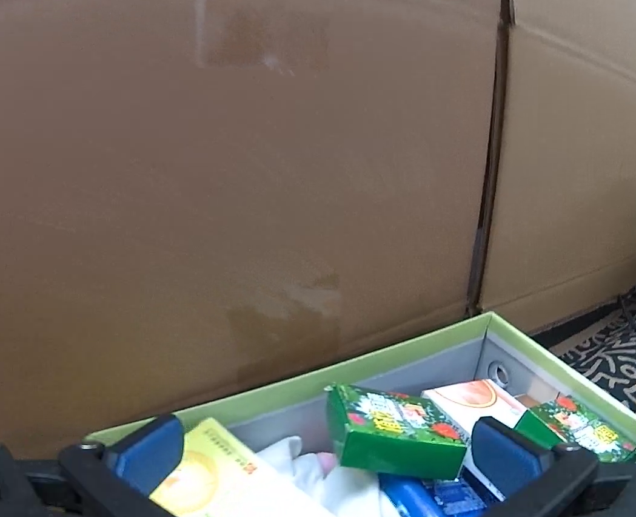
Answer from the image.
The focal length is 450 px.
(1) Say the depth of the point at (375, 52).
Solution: As far as I can tell, the point at (375, 52) is 213 mm from the camera.
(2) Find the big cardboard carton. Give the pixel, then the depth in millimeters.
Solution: (173, 158), 181 mm
